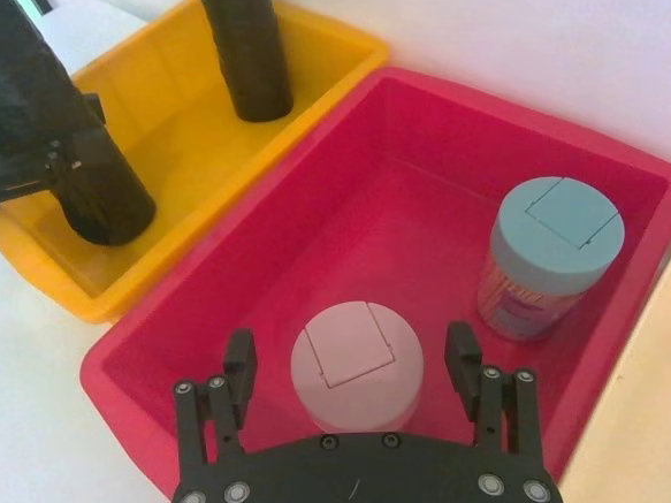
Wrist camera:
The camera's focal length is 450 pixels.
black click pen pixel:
can't see any black click pen
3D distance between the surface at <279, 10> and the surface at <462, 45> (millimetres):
140
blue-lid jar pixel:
<555, 248>
